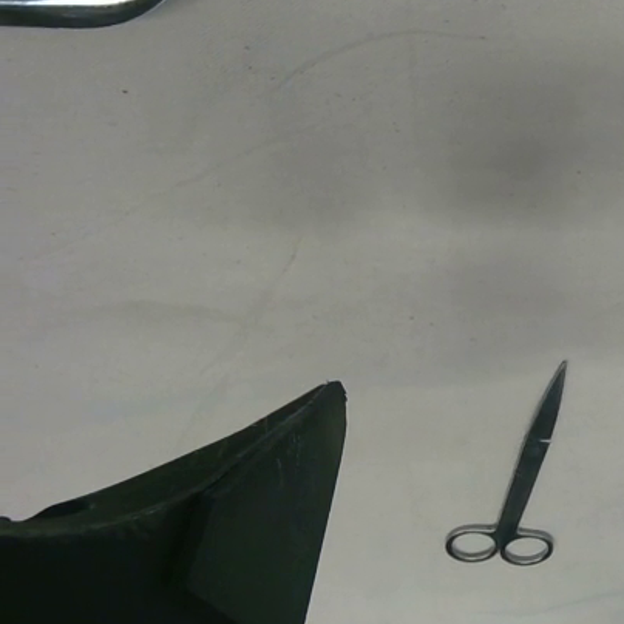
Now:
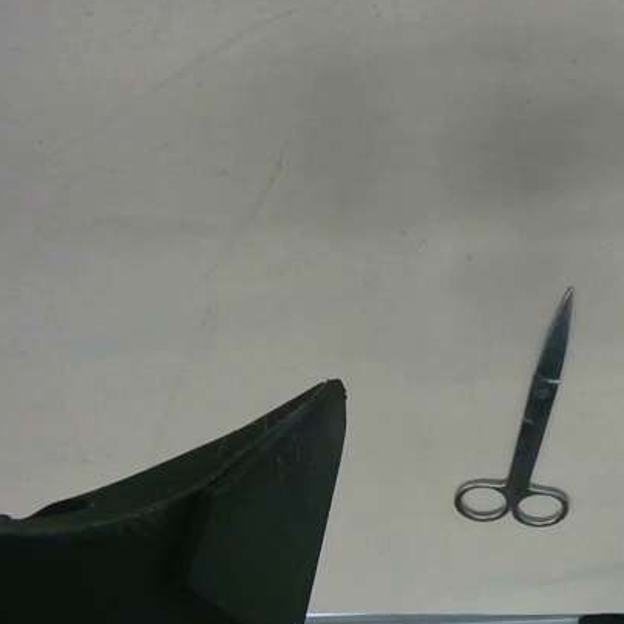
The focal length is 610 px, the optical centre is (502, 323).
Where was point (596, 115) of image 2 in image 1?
[596, 216]
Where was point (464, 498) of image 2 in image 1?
[454, 542]
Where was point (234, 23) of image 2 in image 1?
[256, 134]
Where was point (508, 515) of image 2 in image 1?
[496, 555]
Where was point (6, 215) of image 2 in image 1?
[13, 299]
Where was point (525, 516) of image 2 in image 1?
[512, 556]
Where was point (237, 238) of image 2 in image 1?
[247, 320]
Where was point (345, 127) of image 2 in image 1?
[359, 224]
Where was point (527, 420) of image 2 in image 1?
[518, 475]
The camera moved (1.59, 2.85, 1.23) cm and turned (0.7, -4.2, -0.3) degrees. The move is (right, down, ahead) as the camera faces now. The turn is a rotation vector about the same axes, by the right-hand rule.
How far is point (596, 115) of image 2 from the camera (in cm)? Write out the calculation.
Match in image 1: (596, 216)
Lens distortion: small
Corrected for the turn = (596, 216) rotated by (-0.7, 4.2, 0.3) degrees = (643, 223)
Shift in y = 223 - 115 = 108 px
Pixels from centre = 223 - 323 = -100 px
Depth = (focal length * move down - pixels from centre * move ahead) / shift = (610 * 2.85 - (-100) * 1.23) / 108 = (1738.5 - (-123)) / 108 = 1861.5 / 108 = 17.2 cm
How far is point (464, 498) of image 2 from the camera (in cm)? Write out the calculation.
Match in image 1: (454, 542)
Lens distortion: small
Corrected for the turn = (454, 542) rotated by (-0.7, 4.2, 0.3) degrees = (498, 550)
Shift in y = 550 - 498 = 52 px
Pixels from centre = 550 - 323 = 227 px
Depth = (focal length * move down - pixels from centre * move ahead) / shift = (610 * 2.85 - 227 * 1.23) / 52 = (1738.5 - 279.21) / 52 = 1459.29 / 52 = 28.1 cm
